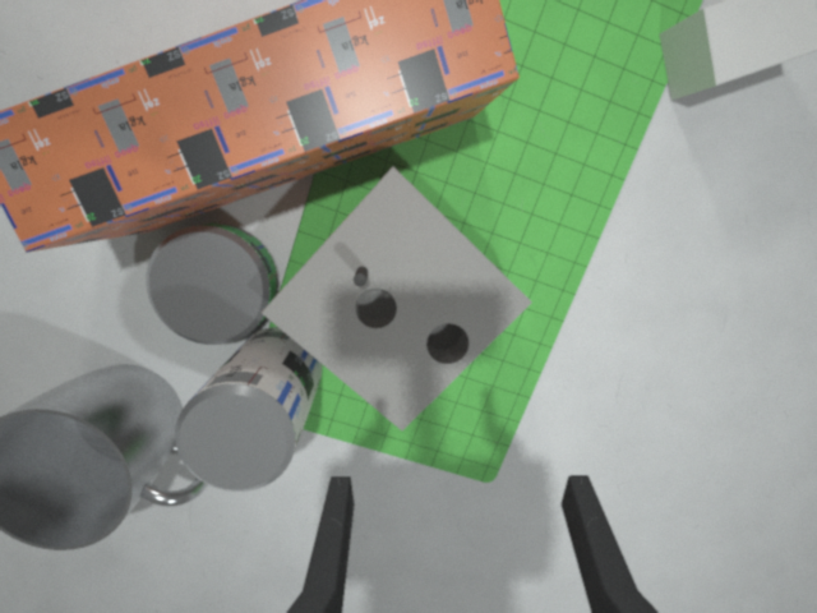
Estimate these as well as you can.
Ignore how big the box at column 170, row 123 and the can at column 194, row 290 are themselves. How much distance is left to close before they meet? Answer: 0.8 cm
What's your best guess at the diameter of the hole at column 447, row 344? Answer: 2.8 cm
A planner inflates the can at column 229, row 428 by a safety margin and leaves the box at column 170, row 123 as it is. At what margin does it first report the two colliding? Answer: 9.5 cm
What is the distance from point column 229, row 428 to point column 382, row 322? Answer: 11.7 cm
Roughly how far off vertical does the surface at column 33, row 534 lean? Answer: 0 deg
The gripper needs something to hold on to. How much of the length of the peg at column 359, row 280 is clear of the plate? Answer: 2.8 cm
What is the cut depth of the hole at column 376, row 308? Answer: 2.4 cm
